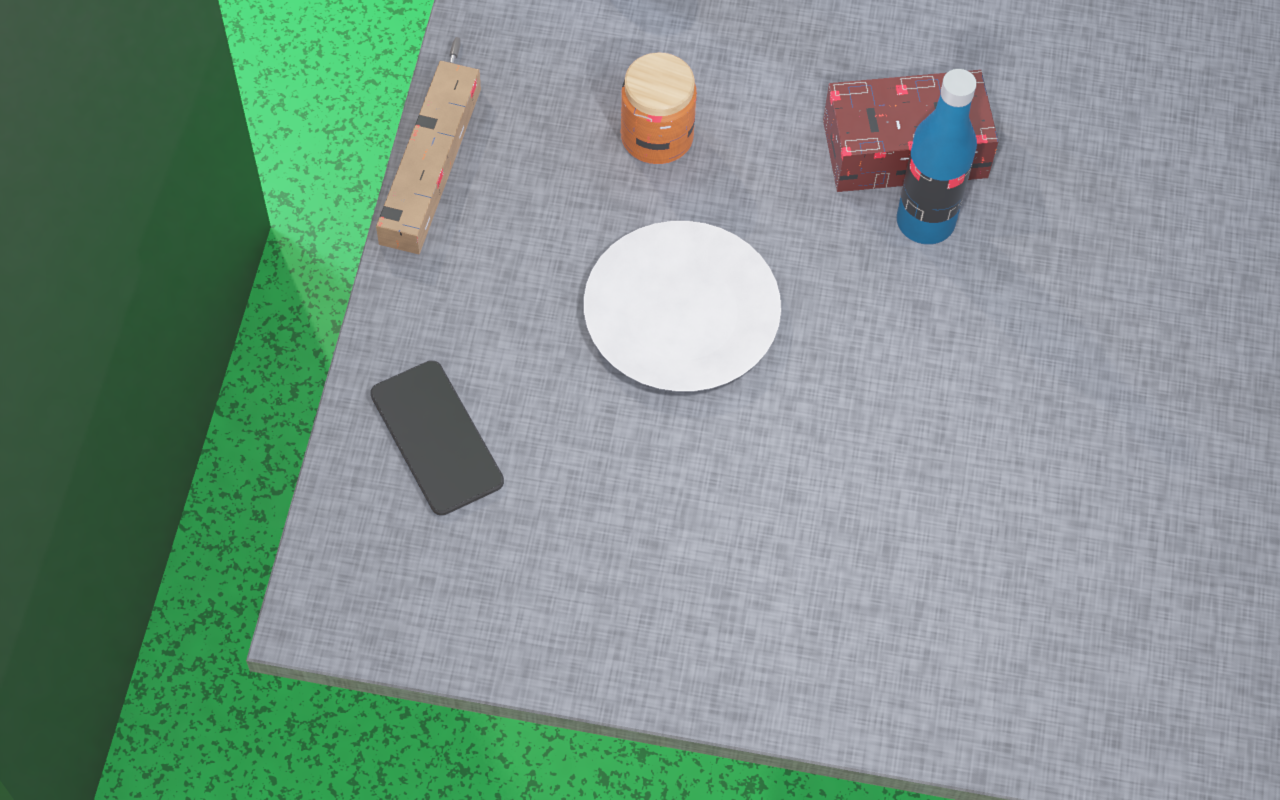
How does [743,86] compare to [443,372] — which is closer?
[443,372]

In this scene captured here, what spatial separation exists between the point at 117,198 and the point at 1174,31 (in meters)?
1.18

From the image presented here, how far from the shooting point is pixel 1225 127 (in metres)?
2.32

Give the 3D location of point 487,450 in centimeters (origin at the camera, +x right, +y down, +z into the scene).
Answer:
(-14.3, 4.7, 211.8)

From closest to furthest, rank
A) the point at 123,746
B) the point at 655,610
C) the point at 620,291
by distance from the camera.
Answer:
the point at 655,610
the point at 620,291
the point at 123,746

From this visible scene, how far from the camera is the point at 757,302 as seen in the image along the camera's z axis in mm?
2195

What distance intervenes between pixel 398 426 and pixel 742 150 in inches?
18.27

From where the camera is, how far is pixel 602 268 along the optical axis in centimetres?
220.4

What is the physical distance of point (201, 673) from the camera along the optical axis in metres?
2.95

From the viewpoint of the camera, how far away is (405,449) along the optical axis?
83.31 inches

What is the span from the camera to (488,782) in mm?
2891

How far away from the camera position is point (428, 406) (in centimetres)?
213.8

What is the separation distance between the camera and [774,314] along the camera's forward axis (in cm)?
218.3

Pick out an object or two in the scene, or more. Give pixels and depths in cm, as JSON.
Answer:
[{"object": "plate", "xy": [682, 306], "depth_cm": 220.0}, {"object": "box", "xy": [428, 157], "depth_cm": 223.7}]

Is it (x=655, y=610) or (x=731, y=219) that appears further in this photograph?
(x=731, y=219)

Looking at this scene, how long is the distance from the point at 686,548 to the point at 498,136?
1.621ft

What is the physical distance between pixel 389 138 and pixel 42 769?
1.14 metres

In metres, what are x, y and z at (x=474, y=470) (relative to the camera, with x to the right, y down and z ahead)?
(-0.155, 0.066, 2.107)
